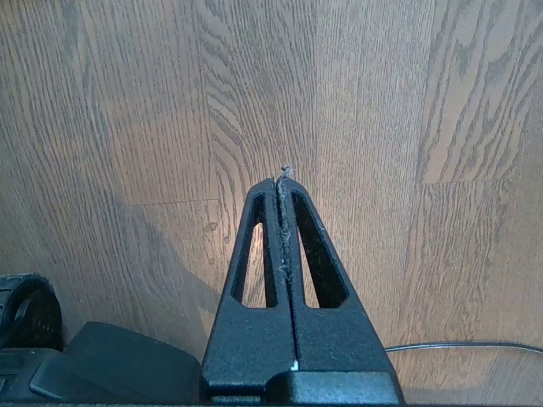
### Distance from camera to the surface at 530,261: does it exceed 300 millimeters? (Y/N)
Y

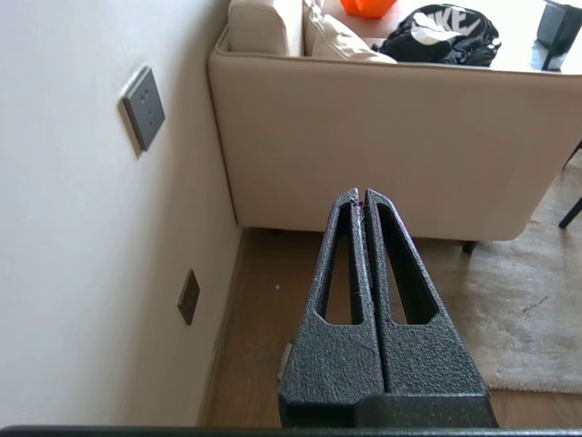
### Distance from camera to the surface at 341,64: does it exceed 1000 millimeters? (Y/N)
N

